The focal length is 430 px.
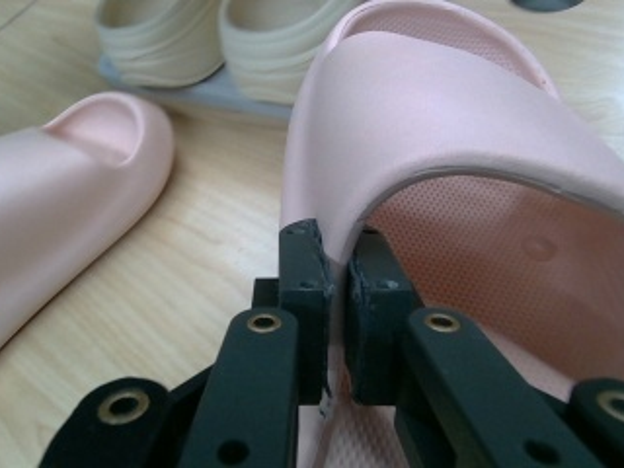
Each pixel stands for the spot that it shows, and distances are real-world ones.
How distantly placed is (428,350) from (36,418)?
22.8 centimetres

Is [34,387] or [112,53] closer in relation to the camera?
[34,387]

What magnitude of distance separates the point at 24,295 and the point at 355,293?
217 mm

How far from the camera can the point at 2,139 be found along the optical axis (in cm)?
22.3

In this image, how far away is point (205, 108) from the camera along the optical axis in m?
0.299

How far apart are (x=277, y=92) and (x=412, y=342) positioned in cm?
20.1

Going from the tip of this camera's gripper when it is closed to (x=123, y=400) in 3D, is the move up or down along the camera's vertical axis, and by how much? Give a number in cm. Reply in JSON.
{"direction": "down", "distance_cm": 1.7}

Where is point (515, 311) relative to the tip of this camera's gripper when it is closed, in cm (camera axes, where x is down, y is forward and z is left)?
(1.7, 2.0, -5.9)

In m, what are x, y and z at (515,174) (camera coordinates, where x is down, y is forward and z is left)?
(-0.011, 0.081, -0.038)

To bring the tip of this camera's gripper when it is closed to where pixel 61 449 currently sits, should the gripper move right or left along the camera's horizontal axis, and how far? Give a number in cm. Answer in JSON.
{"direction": "left", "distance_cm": 3.3}

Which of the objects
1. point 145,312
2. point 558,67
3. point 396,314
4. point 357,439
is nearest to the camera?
point 396,314

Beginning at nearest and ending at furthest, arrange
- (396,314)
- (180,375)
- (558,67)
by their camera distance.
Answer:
(396,314) → (180,375) → (558,67)

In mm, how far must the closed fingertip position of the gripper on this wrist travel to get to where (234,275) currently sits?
124

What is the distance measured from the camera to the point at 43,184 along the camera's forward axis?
8.10 inches

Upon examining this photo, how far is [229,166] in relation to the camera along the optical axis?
26.6 cm

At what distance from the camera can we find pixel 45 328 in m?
0.235

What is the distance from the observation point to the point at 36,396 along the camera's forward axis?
0.215m

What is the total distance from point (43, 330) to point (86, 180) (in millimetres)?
91

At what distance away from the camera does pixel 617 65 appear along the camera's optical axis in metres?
0.243

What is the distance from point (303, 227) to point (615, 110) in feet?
0.711

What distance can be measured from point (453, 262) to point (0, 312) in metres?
0.229

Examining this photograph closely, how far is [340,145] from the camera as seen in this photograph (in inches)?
4.28

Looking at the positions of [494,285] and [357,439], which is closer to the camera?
[357,439]

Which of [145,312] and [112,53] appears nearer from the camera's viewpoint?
[145,312]

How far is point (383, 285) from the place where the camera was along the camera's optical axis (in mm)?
78

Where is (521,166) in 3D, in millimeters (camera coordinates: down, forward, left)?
(-13, 81, -39)

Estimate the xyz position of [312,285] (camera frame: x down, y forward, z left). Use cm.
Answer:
(0.9, 7.7, 0.0)
